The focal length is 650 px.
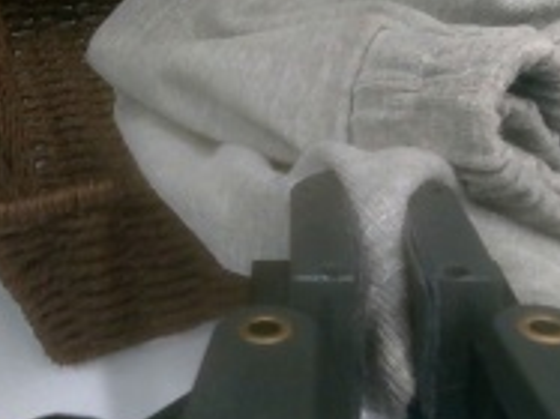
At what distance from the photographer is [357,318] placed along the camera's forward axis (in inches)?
3.16

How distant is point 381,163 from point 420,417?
0.039m

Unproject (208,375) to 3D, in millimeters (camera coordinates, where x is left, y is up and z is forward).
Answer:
(7, -16, 65)

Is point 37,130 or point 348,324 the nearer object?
point 348,324

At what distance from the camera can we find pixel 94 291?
0.272 m

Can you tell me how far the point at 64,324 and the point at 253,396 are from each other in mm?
243

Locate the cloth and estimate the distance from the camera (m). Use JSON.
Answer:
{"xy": [381, 234], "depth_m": 0.091}

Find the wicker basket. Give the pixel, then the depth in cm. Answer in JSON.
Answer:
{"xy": [55, 130], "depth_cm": 40.2}

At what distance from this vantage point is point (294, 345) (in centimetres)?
6.9

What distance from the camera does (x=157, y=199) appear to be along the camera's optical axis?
0.784 feet

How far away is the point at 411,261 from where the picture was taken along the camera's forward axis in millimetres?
85

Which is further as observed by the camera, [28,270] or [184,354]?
[184,354]

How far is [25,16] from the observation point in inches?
17.49

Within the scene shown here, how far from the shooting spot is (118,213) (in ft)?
0.781

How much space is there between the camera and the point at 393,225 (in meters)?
0.092

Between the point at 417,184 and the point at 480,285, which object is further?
the point at 417,184

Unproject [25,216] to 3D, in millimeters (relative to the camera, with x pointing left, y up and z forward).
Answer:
(86, -2, 223)

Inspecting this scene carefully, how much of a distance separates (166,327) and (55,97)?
189 mm

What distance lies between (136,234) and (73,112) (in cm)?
19.0
